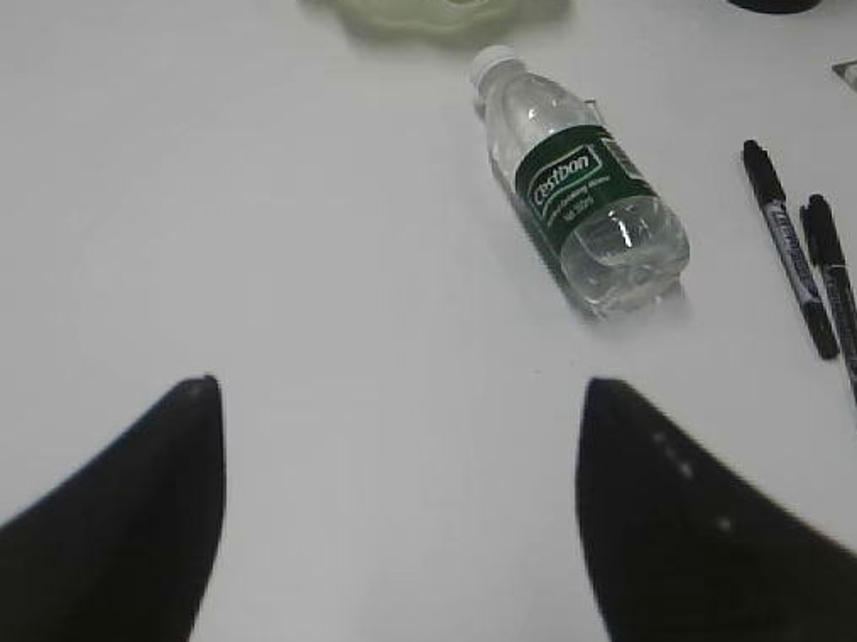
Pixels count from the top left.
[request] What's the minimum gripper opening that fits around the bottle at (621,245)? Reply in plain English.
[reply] Measured across, the bottle at (621,245) comes to 2.1 inches.
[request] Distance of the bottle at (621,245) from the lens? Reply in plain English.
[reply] The bottle at (621,245) lies at roughly 15.3 inches from the camera.
